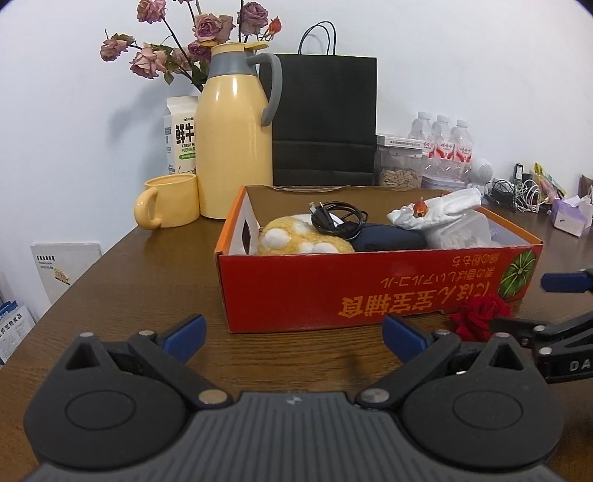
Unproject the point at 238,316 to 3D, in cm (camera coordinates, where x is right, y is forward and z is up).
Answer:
(-4.3, 20.2, -5.2)

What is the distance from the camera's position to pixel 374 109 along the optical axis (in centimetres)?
51.9

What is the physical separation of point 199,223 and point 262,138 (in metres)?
0.177

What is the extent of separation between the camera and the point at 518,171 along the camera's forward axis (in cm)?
65.4

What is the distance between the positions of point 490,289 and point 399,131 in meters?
0.560

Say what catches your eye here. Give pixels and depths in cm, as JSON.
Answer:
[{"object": "wooden table", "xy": [141, 281], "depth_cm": 28.1}, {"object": "plush toy", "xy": [297, 240], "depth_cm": 26.1}]

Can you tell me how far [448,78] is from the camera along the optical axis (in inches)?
22.75

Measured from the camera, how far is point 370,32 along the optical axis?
1.754ft

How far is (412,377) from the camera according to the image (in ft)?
0.217

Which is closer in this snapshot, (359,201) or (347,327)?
(347,327)

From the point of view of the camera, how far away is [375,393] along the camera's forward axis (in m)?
0.061

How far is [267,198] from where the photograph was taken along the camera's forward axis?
39.3 centimetres

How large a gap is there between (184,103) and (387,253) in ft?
1.648

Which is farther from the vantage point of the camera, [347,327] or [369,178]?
[369,178]

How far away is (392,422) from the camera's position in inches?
1.92

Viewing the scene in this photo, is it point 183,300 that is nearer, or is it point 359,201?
point 183,300

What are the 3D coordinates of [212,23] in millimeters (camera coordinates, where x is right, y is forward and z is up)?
(-147, 357, 399)

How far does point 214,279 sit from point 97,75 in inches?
30.32
